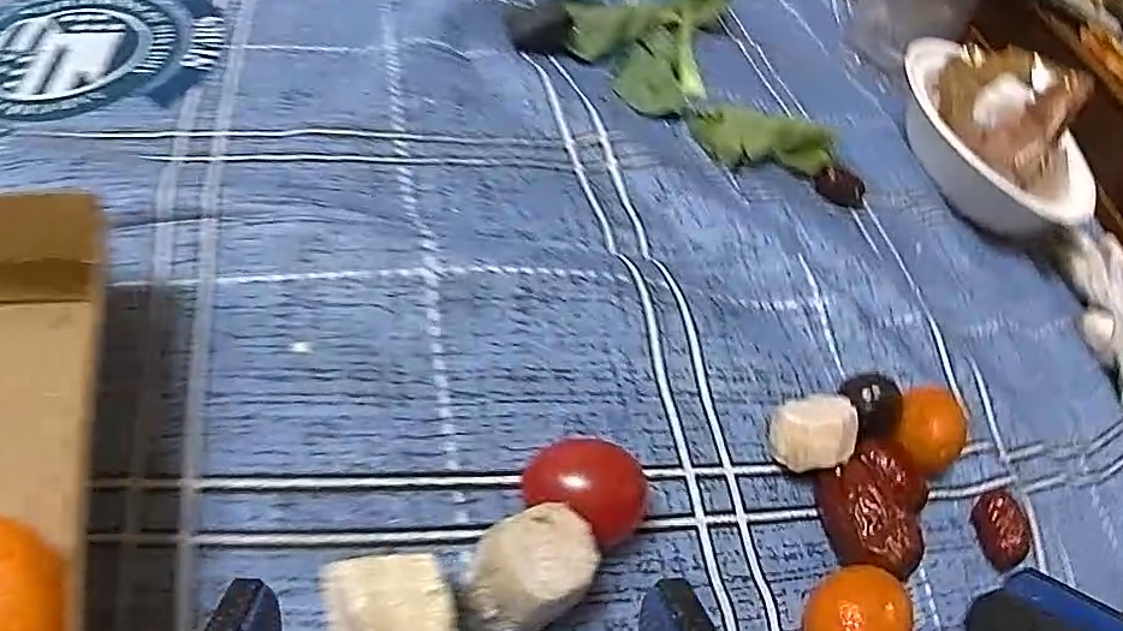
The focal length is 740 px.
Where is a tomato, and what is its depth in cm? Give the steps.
Pixel: (595, 477)
Edges: (535, 454), (644, 516)
Apparent size = sqrt((644 - 535)**2 + (516 - 454)**2) = 125 px
Real size ~ 3.2 cm
Distance = focal length * real size / apparent size = 740 * 3.2 / 125 = 18.9 cm
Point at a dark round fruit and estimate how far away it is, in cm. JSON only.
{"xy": [875, 396], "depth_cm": 22.6}
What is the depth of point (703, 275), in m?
0.268
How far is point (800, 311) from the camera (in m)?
0.266
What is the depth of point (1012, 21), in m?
0.743
